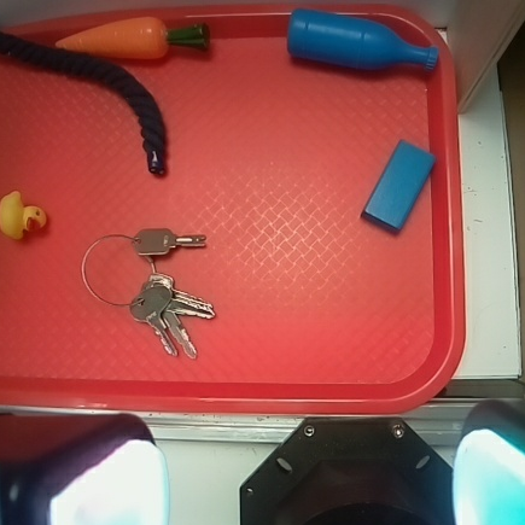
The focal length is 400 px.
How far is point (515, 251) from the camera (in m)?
0.29
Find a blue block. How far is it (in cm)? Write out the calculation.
Position in the image: (398, 186)
Endpoints: (380, 225), (419, 147)
Span in the image = sqrt((419 - 380)**2 + (225 - 147)**2) = 87 px
Physical span ~ 6.5 cm
Depth = focal length * physical span / span in the image = 400 * 6.5 / 87 = 29.9 cm
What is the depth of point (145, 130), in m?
0.29
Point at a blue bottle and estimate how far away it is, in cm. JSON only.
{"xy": [354, 40], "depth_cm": 28.3}
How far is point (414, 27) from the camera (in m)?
0.29
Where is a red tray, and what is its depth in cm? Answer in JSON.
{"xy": [295, 374], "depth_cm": 28.3}
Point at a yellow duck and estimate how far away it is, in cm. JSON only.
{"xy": [21, 215], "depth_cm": 28.6}
